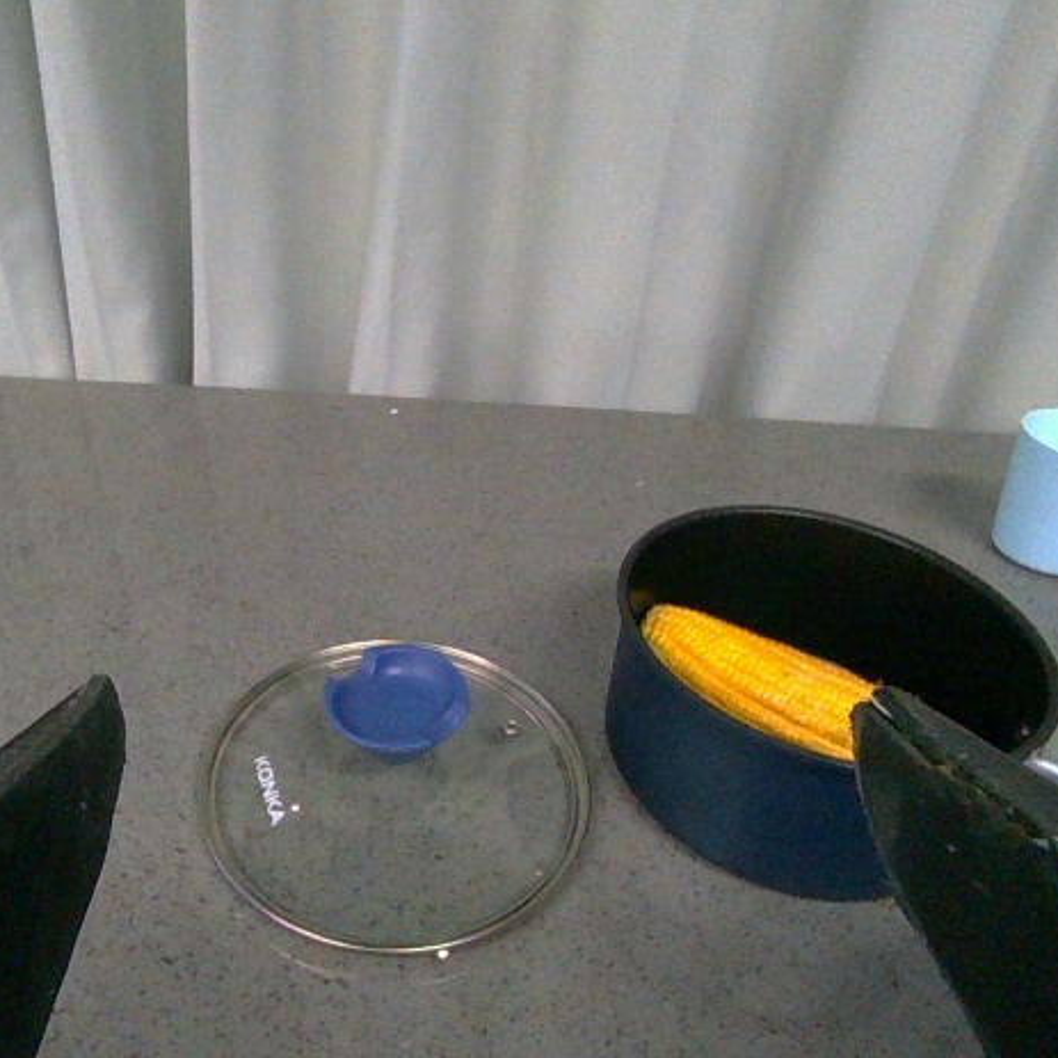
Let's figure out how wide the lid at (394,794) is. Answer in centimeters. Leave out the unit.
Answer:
17
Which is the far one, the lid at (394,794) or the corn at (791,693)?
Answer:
lid
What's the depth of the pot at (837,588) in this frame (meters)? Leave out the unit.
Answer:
0.45
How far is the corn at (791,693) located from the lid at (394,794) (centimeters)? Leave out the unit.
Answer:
17
